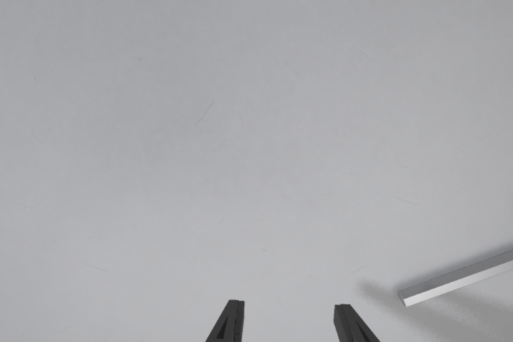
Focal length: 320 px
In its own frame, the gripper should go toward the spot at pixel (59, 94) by 119 millimetres to the left and 79 millimetres up.
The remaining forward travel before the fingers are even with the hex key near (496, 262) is 58 millimetres.
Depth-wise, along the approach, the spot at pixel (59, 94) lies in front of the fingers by 69 millimetres.
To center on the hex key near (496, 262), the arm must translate right.
